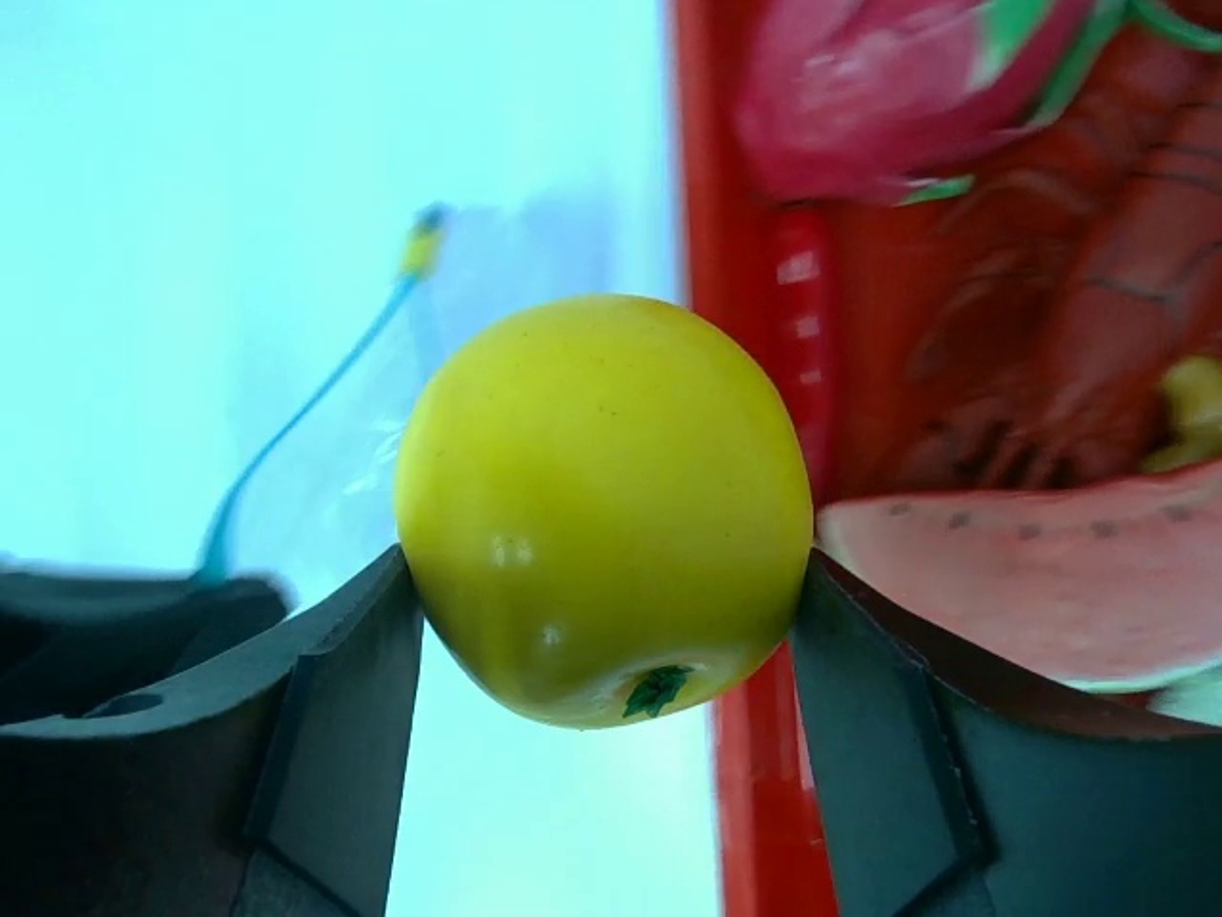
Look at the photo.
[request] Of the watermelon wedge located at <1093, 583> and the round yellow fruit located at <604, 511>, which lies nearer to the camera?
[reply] The round yellow fruit.
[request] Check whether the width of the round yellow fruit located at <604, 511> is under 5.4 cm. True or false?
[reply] False.
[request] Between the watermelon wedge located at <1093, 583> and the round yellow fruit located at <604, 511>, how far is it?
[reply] 19.0 cm.
